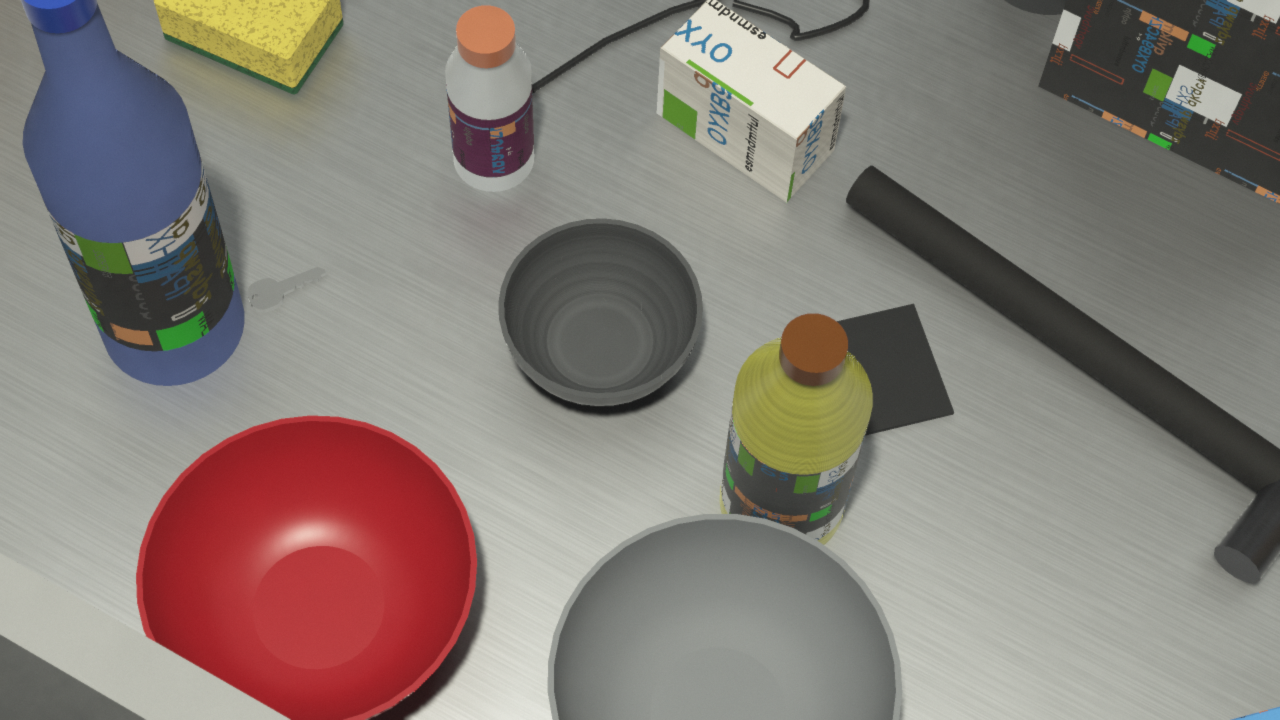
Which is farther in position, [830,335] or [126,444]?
[126,444]

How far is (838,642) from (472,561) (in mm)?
184

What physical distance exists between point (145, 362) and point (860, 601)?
15.25 inches

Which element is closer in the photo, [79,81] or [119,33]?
[79,81]

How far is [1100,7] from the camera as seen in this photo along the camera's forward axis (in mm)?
1167

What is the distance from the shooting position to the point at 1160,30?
3.791ft

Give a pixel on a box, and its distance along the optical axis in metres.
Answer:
[749,98], 1.164 metres

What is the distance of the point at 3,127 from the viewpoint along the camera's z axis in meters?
1.221

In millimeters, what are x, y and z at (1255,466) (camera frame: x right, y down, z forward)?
(316, 55, 1119)

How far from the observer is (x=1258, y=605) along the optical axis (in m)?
1.109

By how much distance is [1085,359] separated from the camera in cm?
115.0

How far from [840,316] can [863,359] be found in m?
0.030

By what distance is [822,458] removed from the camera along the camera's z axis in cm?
100.6

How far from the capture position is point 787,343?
0.971m

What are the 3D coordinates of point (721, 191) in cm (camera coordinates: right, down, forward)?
(4.5, -9.4, 121.3)

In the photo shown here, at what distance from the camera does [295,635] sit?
108.4 cm

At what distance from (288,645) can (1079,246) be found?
1.575 ft

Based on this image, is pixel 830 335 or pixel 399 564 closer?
pixel 830 335

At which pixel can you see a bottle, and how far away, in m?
(490,101), 1.132 m
